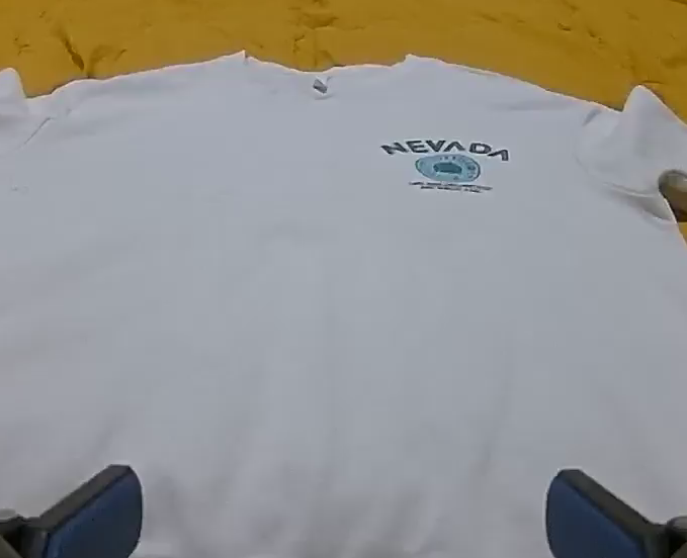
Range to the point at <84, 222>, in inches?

Roughly 17.9 in.

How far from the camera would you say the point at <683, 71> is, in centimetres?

I'd say 75.6 cm.

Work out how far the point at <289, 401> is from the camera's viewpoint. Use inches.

12.9 in, roughly.

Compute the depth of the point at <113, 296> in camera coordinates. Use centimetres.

Roughly 38.1 cm.

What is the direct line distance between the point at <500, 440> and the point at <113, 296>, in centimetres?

Around 20.7 cm.

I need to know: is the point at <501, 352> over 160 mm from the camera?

yes

